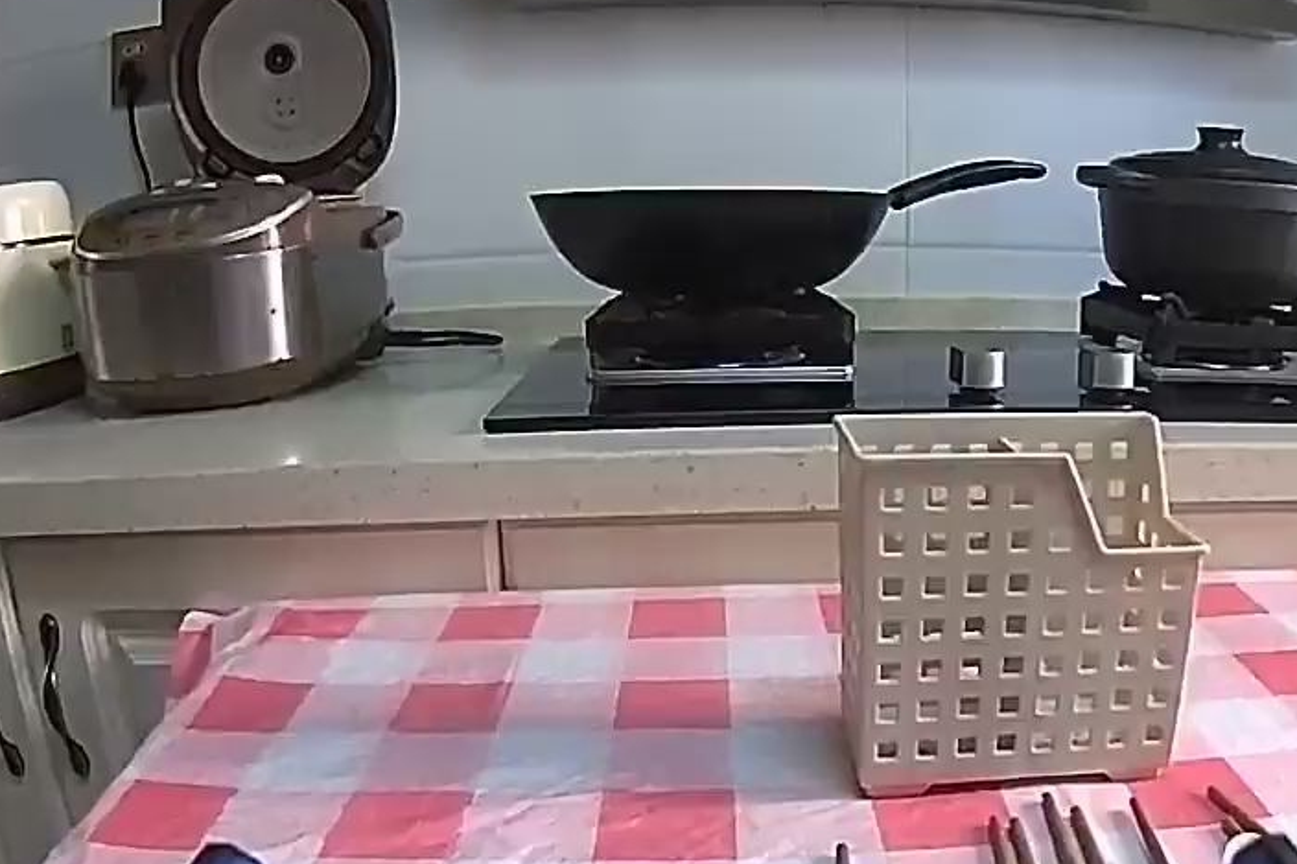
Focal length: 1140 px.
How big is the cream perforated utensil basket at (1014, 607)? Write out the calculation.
True size ≈ 16.7 cm
Edge pixels: (1020, 409), (1026, 783)
Size in the image = √((1026 - 1020)² + (783 - 409)²) = 374 px
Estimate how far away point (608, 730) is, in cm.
53.8
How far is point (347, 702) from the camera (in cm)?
56.3
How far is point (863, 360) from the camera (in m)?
1.000
